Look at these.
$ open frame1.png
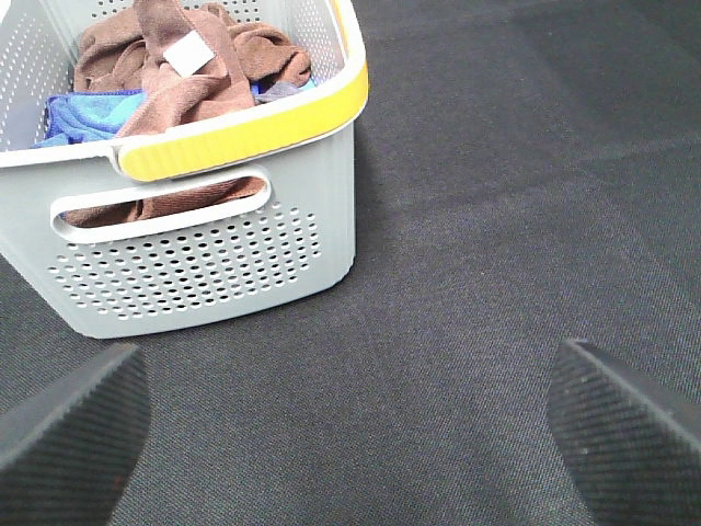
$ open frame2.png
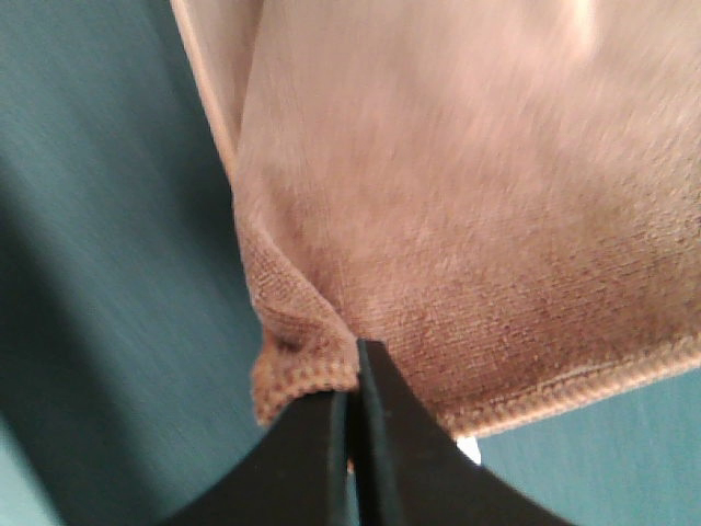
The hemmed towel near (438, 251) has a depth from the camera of 18.5cm.
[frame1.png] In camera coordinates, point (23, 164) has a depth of 25.9cm.
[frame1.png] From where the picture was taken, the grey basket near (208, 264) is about 36.0cm away.
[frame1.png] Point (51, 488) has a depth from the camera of 8.3cm.
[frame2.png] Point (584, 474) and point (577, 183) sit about 13.0cm from each other.
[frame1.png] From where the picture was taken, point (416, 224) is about 47.7cm away.
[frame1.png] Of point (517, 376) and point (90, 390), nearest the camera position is point (90, 390).
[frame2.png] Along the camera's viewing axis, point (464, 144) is 18.8cm out.
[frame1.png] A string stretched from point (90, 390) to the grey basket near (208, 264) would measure 27.0cm.
